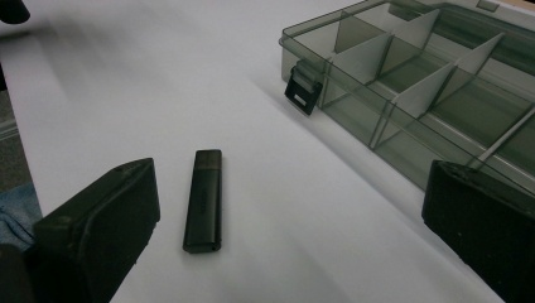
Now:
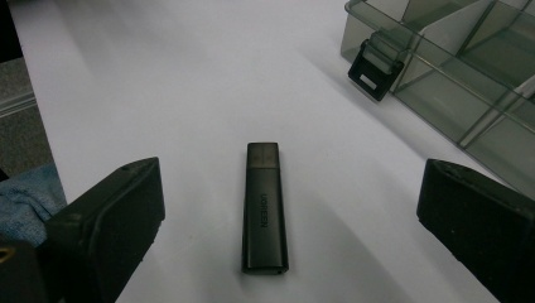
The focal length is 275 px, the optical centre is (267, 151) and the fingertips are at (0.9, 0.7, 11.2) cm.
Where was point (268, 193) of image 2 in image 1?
[209, 189]
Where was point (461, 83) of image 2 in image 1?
[360, 98]
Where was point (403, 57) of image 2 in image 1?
[321, 79]
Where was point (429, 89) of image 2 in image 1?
[349, 104]
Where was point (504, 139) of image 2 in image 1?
[401, 142]
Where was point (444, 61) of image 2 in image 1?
[348, 81]
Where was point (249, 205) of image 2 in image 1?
[192, 198]
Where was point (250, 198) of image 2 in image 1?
[194, 193]
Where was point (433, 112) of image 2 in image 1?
[350, 123]
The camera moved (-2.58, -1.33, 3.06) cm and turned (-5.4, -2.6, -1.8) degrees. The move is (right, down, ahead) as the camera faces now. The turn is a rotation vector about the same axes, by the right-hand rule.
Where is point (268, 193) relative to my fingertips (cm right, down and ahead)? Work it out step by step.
Same point in image 1: (209, 189)
Lens distortion: small
With the camera's turn undone = (209, 189) rotated by (5.4, 2.6, 1.8) degrees = (222, 161)
Disparity in x = 222 − 268 = -46 px
Pixels from centre = 222 − 267 = -45 px
Depth = (focal length × move right − pixels from centre × move ahead) / disparity = (275 × (-2.58) − (-45) × 3.06) / (-46) = (-709.5 − (-137.7)) / (-46) = -571.8 / (-46) = 12.4 cm
Right of the camera = (x − centre x) × depth / focal length = (268 − 267) × 12.4 / 275 = 0.0 cm
Down from the camera = (y − centre y) × depth / focal length = (193 − 151) × 12.4 / 275 = 1.9 cm
From the fingertips = (right, down, depth) − fingertips = (0.0, 1.9, 12.4) − (0.9, 0.7, 11.2) = (-0.9, 1.2, 1.2) cm
If I closed now, would that point be between the fingertips? maybe
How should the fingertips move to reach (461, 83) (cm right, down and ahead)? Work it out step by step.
Same point in image 1: (360, 98)
Lens distortion: small
With the camera's turn undone = (360, 98) rotated by (5.4, 2.6, 1.8) degrees = (379, 73)
Disparity in x = 379 − 461 = -82 px
Pixels from centre = 379 − 267 = 112 px
Depth = (focal length × move right − pixels from centre × move ahead) / disparity = (275 × (-2.58) − 112 × 3.06) / (-82) = (-709.5 − 342.72) / (-82) = -1052.22 / (-82) = 12.8 cm
Right of the camera = (x − centre x) × depth / focal length = (461 − 267) × 12.8 / 275 = 9.0 cm
Down from the camera = (y − centre y) × depth / focal length = (83 − 151) × 12.8 / 275 = -3.2 cm
From the fingertips = (right, down, depth) − fingertips = (9.0, -3.2, 12.8) − (0.9, 0.7, 11.2) = (8.1, -3.9, 1.6) cm
If I closed now, would that point be between the fingertips? no
